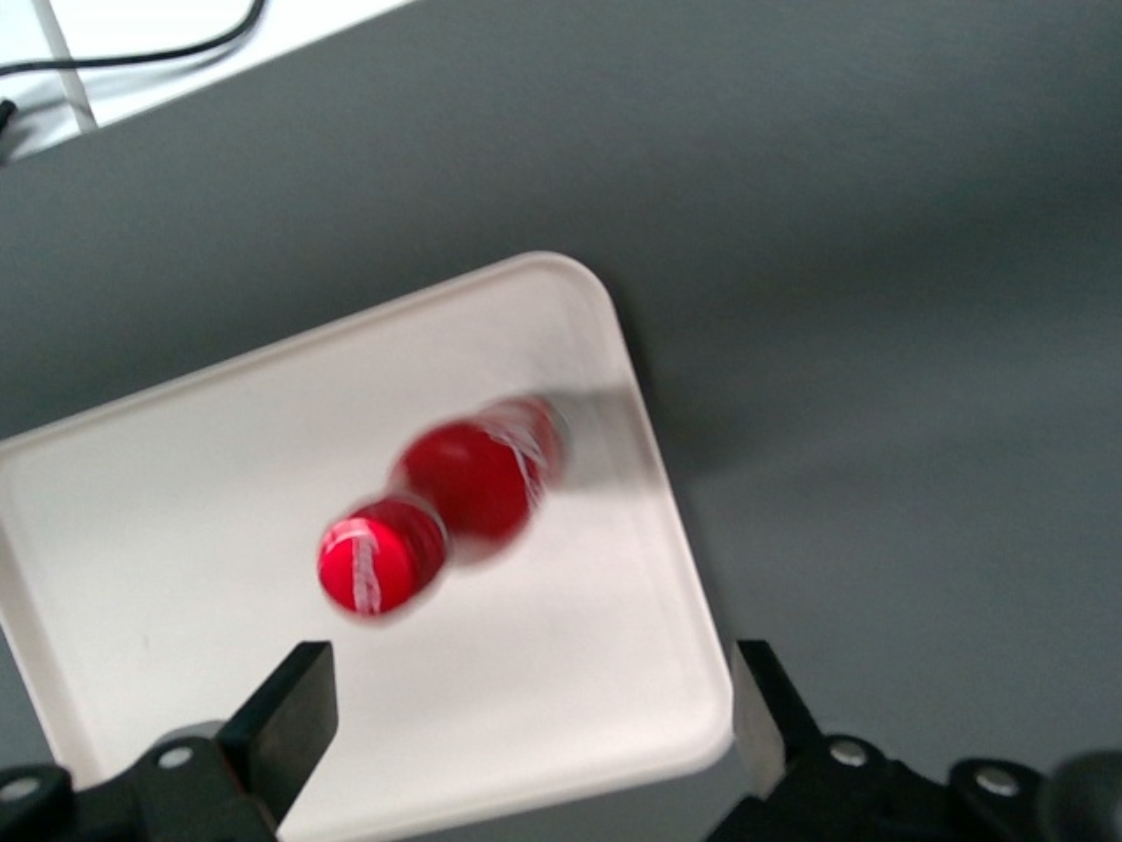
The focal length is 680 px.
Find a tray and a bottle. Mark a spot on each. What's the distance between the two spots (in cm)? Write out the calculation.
Tray: at (554, 674), depth: about 34.9 cm
Bottle: at (465, 486), depth: about 22.1 cm
Gap in the image plane: about 11.3 cm
Depth gap = 34.9 - 22.1 = 12.8 cm
Straight-line distance = sqrt(gap in the image plane^2 + depth gap^2) = sqrt(11.3^2 + 12.8^2) = 17.1 cm
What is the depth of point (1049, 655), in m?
0.324
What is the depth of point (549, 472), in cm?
31.5
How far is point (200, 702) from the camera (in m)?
0.373
